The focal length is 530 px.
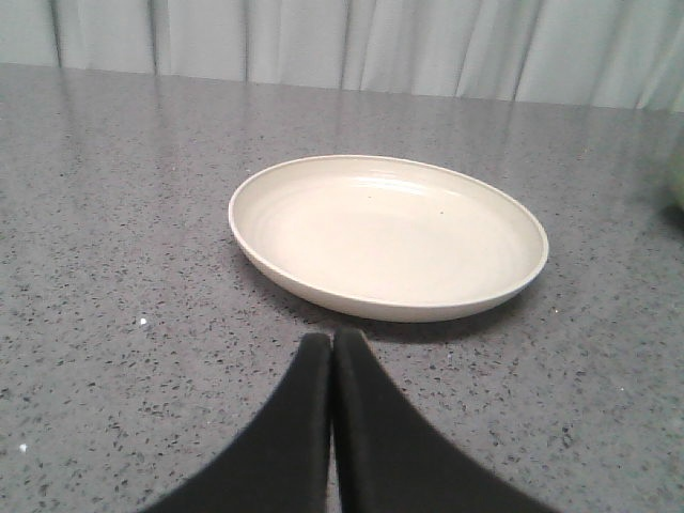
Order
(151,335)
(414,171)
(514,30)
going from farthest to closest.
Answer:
(514,30), (414,171), (151,335)

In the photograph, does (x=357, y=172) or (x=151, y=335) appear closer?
(x=151, y=335)

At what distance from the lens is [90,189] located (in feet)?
1.297

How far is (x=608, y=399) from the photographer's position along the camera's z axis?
246 mm

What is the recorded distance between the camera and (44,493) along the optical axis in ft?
0.610

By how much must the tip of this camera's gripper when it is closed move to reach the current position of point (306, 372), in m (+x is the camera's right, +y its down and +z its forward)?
(-0.004, -0.005, -0.024)

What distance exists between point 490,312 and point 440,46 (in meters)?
0.514

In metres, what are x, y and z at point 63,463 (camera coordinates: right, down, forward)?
(-0.097, 0.083, 0.196)

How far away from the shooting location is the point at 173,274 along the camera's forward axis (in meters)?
0.306

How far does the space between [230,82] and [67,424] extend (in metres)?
0.564

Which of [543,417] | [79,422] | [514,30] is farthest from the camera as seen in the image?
[514,30]

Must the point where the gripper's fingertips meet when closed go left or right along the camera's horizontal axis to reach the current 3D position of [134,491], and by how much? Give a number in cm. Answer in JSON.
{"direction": "left", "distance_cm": 6.9}

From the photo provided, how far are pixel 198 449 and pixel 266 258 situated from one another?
0.417 ft

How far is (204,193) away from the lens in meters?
0.404

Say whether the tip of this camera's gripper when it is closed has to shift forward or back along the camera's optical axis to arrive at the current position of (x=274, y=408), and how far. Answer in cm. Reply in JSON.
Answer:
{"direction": "back", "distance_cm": 3.6}

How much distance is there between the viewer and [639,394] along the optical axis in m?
0.250

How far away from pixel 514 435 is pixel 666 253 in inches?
9.09

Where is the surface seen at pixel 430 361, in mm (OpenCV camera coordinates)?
(49, 61, 258)

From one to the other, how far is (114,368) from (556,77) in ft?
2.274

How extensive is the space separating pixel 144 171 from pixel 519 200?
30.6 centimetres

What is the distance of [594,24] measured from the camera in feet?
2.270

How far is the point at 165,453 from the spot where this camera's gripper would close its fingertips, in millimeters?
116

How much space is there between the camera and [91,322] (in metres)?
0.265

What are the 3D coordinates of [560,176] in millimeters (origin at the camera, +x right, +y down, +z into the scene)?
(214, -53, 492)

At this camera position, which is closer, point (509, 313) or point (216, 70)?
point (509, 313)

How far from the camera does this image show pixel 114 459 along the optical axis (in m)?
0.200
